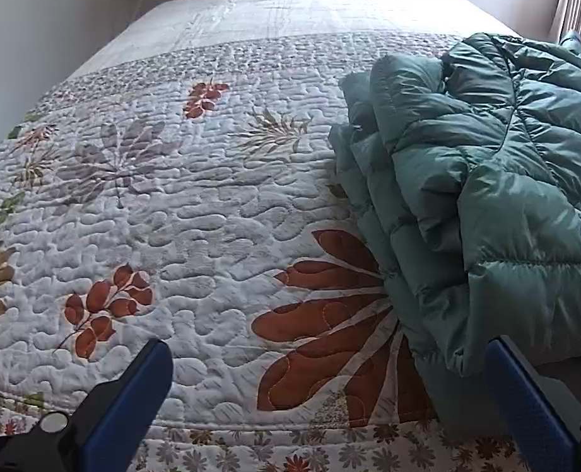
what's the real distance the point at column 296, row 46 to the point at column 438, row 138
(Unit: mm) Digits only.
481

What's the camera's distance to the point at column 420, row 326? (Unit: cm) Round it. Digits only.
20

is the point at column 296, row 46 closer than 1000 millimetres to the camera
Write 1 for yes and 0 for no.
1

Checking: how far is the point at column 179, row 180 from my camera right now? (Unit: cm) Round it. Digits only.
36

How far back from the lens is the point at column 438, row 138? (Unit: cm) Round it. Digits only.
20

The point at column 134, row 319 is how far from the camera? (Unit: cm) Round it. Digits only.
25

